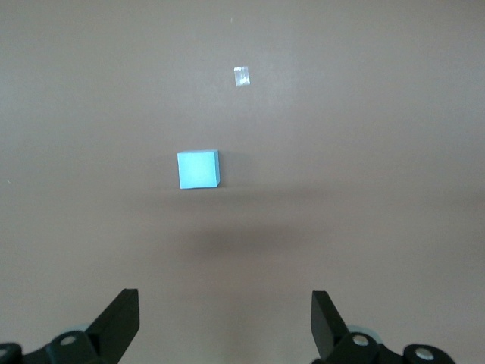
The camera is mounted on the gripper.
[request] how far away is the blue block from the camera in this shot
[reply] about 51.1 cm
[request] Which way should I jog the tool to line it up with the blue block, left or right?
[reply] left
